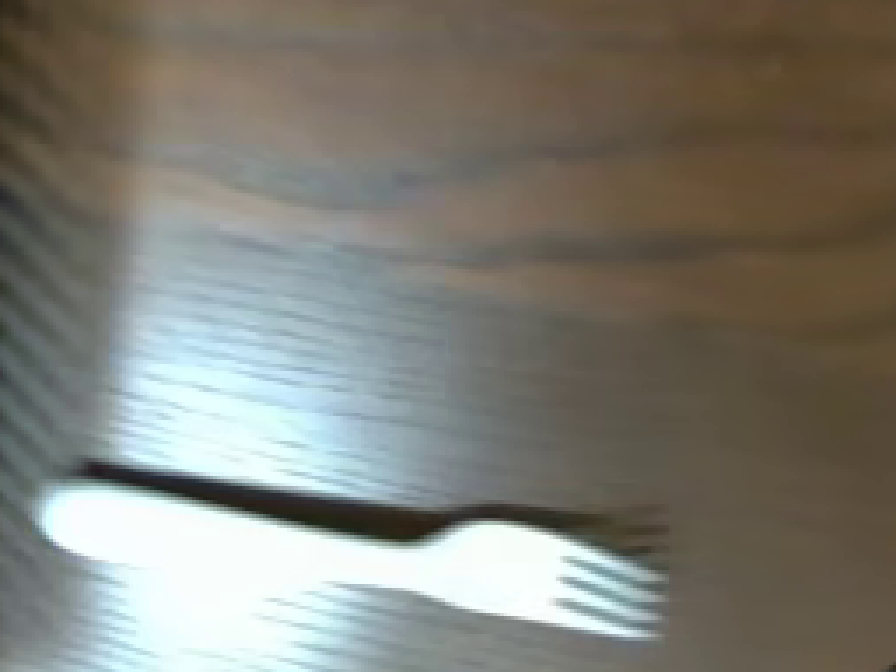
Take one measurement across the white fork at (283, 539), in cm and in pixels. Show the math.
True size ≈ 16.9 cm
Opposite edges: (39, 505), (659, 593)
Apparent size = √((659 - 39)² + (593 - 505)²) = 626 px
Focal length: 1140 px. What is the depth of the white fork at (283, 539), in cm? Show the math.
Depth = focal length × true size / apparent size = 1140 × 16.9 / 626 = 30.8 cm
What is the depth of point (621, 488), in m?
0.276
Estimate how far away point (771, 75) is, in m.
0.240
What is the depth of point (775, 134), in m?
0.244
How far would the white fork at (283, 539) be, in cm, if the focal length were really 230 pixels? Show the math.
Depth = focal length × true size / apparent size = 230 × 16.9 / 626 = 6.2 cm
